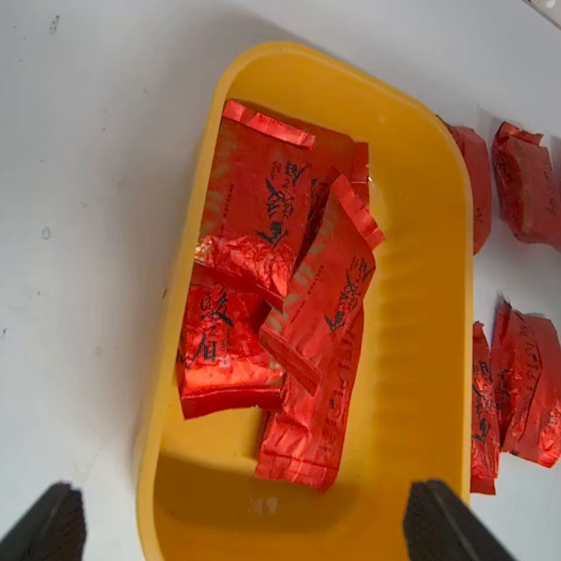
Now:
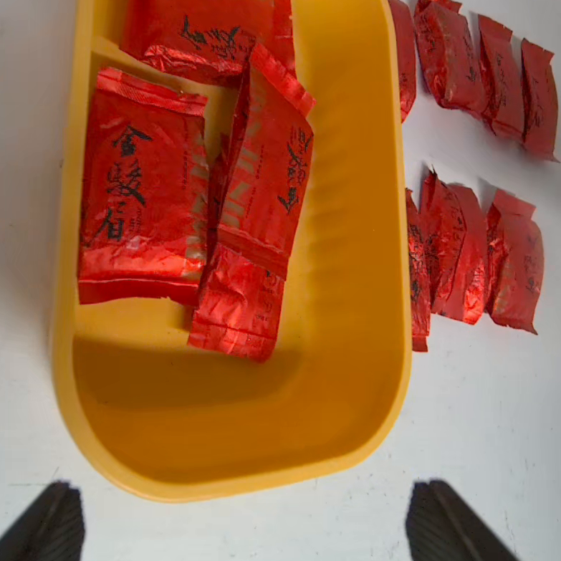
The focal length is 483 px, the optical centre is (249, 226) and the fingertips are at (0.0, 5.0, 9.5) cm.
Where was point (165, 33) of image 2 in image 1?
[258, 184]
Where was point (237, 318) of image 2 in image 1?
[301, 449]
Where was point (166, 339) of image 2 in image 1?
[235, 463]
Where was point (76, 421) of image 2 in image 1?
[146, 532]
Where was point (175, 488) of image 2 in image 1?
out of view
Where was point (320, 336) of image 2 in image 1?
[379, 477]
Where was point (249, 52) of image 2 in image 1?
[328, 187]
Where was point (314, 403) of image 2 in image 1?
[366, 549]
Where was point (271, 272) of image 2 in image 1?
[335, 404]
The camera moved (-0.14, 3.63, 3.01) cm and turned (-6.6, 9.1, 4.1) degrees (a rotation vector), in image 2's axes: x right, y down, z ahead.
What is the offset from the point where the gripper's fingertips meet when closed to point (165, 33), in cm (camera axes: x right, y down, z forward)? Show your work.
Same point in image 1: (258, 184)
Lens distortion: small, but non-square pixels can throw off triangulation
Estimated depth ~ 23.3 cm
Right of the camera ~ -4.0 cm
Down from the camera ~ -8.7 cm
Offset = (right, down, depth) - fingertips = (-4.0, -8.7, 23.3) - (0.0, 5.0, 9.5) = (-4.0, -13.7, 13.8) cm
Between the fingers? no
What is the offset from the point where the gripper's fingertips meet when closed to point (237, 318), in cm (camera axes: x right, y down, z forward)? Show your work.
Same point in image 1: (301, 449)
Lens distortion: small, but non-square pixels can throw off triangulation
Estimated depth ~ 23.8 cm
Right of the camera ~ -0.6 cm
Down from the camera ~ 4.2 cm
Offset = (right, down, depth) - fingertips = (-0.6, 4.2, 23.8) - (0.0, 5.0, 9.5) = (-0.6, -0.8, 14.3) cm
Between the fingers? no
